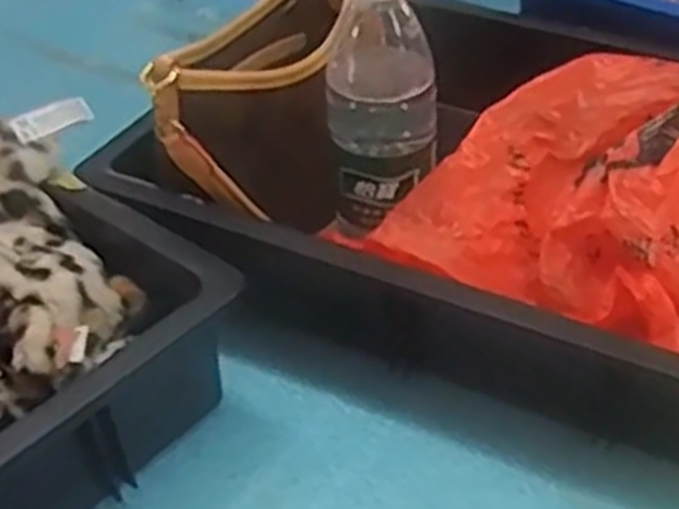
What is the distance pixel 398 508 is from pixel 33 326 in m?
0.21

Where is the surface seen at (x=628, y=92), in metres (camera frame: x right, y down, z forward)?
(0.199, -0.112, 0.652)

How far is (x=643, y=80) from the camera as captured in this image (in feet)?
2.15

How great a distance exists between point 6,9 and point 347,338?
56.6 centimetres

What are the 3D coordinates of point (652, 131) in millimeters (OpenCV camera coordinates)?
(194, -76, 587)

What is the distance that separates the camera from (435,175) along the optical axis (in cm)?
57.3

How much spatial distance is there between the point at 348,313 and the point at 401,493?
114mm

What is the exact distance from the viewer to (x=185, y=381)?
529 mm

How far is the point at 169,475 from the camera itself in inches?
21.57

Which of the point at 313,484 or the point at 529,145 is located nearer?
the point at 313,484

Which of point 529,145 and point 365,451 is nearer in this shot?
point 365,451

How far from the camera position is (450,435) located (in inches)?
21.83

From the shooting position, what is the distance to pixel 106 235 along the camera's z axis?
1.975 feet

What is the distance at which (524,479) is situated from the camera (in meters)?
0.53

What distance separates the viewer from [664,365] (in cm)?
48.8

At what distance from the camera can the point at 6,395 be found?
52.0 centimetres

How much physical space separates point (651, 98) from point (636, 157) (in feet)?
0.27

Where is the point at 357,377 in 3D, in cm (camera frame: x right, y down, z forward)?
(1.2, 7.2, 58.7)

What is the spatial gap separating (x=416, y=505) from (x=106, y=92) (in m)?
0.54

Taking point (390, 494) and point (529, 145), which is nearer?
point (390, 494)

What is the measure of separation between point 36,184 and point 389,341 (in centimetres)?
22.0
